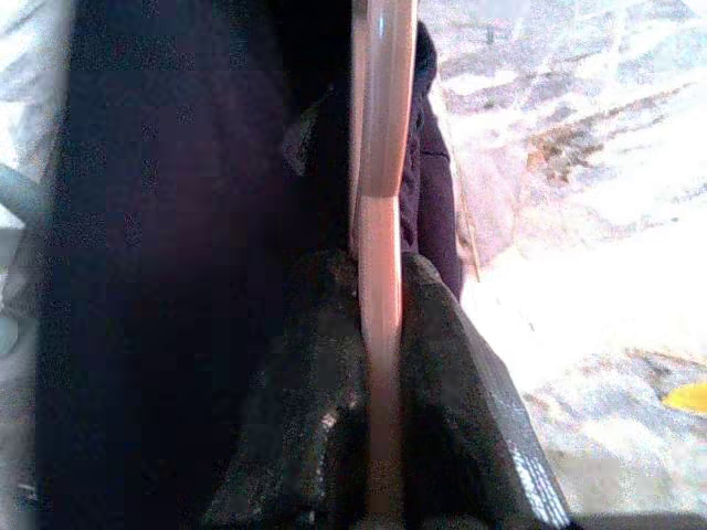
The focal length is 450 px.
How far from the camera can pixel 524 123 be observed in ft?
3.345

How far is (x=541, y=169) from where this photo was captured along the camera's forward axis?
0.960 metres

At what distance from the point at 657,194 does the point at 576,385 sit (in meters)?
0.460

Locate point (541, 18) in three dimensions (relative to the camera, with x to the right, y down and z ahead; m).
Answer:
(0.497, -0.648, 1.188)

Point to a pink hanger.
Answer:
[380, 166]

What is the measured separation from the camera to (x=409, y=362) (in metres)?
0.063

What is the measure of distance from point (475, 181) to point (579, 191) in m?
0.213

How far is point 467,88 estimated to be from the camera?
1073 millimetres

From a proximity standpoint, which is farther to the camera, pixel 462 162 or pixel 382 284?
pixel 462 162

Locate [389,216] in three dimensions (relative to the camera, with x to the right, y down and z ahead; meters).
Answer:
(0.006, -0.007, 0.071)

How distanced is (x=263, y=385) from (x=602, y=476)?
0.815m

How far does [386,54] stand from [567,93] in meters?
1.176

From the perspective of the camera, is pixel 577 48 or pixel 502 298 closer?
pixel 502 298

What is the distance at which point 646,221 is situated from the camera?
2.945ft

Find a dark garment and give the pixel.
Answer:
(166,222)

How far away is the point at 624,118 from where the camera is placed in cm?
102.1

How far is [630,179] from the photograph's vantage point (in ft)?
3.098

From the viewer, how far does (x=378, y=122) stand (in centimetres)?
6.5

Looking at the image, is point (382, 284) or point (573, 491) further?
point (573, 491)
